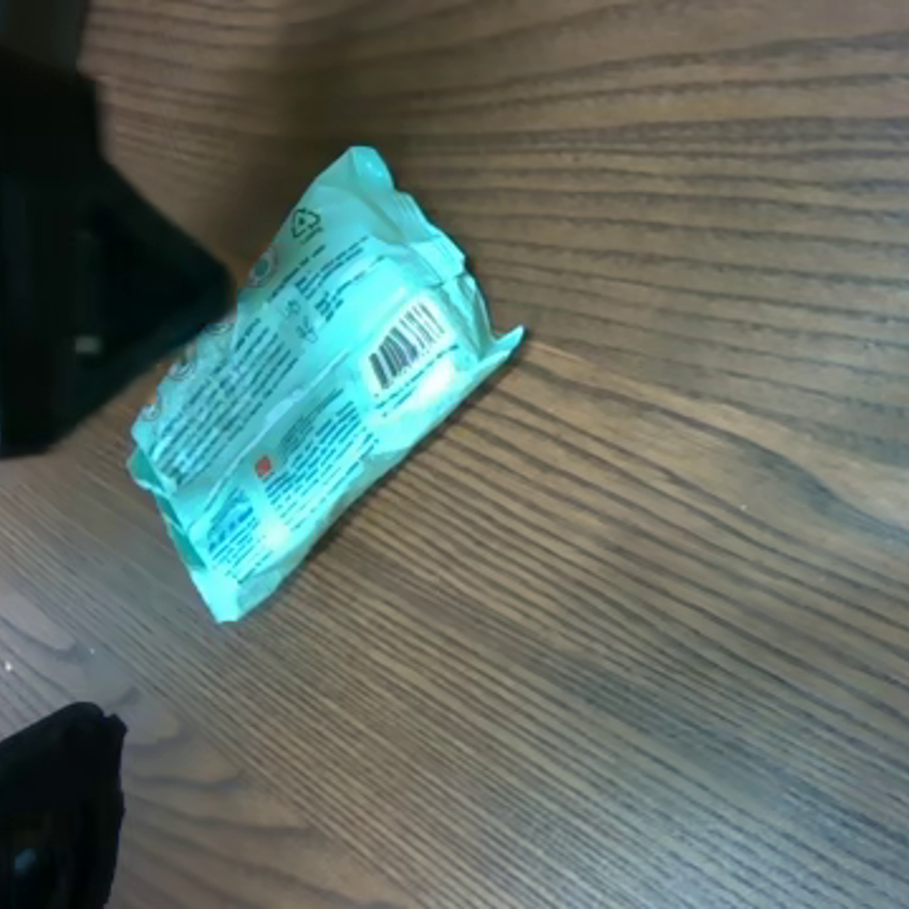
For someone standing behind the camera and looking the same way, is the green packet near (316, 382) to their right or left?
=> left
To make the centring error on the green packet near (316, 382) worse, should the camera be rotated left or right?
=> right
